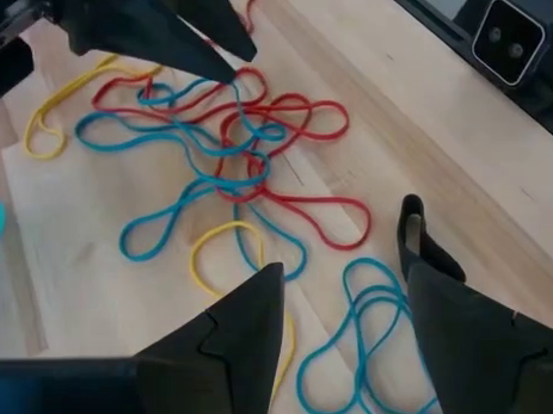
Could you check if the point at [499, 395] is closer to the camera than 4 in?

yes

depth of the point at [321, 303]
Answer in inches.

8.0

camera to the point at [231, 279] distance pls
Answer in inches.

8.5

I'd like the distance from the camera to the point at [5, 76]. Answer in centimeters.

18.7

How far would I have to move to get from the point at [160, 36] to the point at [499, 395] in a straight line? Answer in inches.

7.7

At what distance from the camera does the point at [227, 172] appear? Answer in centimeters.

25.1

